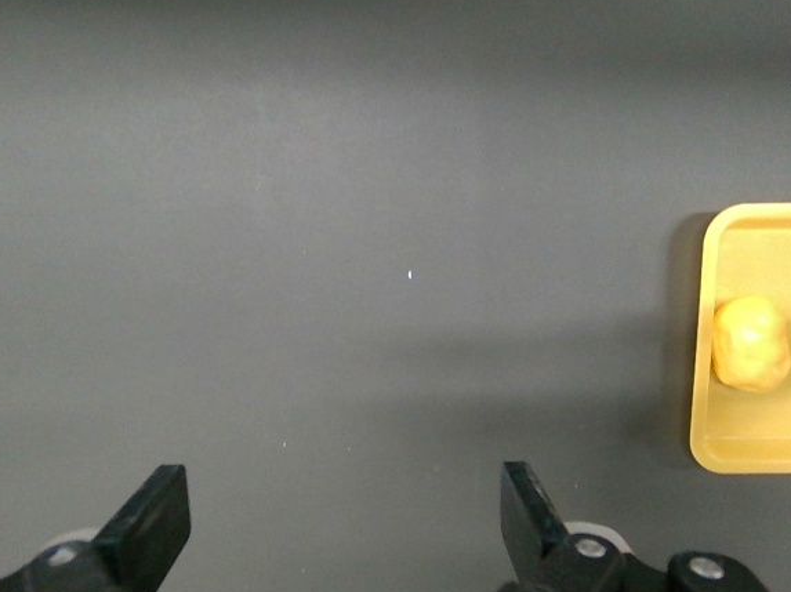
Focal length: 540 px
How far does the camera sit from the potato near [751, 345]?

The potato near [751, 345] is at a depth of 48 cm.

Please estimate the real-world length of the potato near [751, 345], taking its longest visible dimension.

Tip to tip, the potato near [751, 345] measures about 9 cm.

